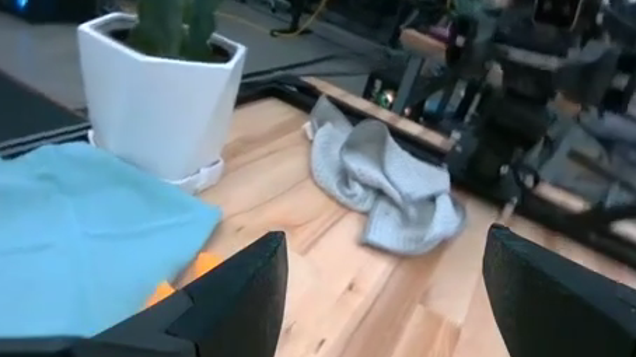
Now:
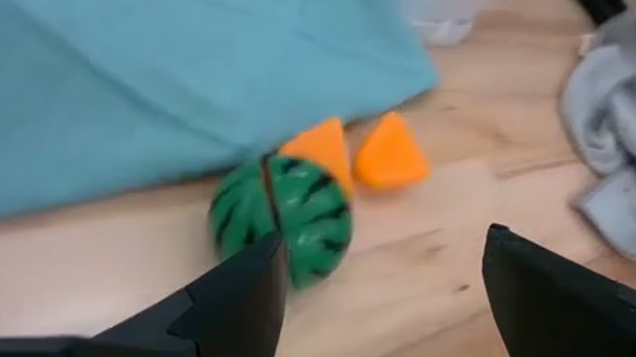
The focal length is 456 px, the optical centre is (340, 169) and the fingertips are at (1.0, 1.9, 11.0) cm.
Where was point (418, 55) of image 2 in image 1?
[194, 203]
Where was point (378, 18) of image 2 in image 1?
[149, 192]
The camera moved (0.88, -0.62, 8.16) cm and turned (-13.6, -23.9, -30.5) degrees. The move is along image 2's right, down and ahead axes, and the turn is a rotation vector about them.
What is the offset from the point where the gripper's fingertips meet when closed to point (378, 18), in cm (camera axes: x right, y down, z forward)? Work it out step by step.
In image 1: (149, 192)
Lens distortion: small
With the camera's turn undone = (149, 192) rotated by (13.6, 23.9, 30.5) degrees = (381, 41)
Parallax in y = 41 - 18 = 23 px
Pixels from centre = 41 - 169 = -128 px
Depth = (focal length × move down - pixels from centre × move ahead) / parallax = (456 × (-0.62) - (-128) × 8.16) / 23 = (-282.72 - (-1044.48)) / 23 = 761.76 / 23 = 33.1 cm
Right of the camera = (x - centre x) × depth / focal length = (378 - 340) × 33.1 / 456 = 2.8 cm
Down from the camera = (y - centre y) × depth / focal length = (18 - 169) × 33.1 / 456 = -11.0 cm
From the fingertips = (right, down, depth) - fingertips = (2.8, -11.0, 33.1) - (1.0, 1.9, 11.0) = (1.8, -12.9, 22.1) cm
Between the fingers? no
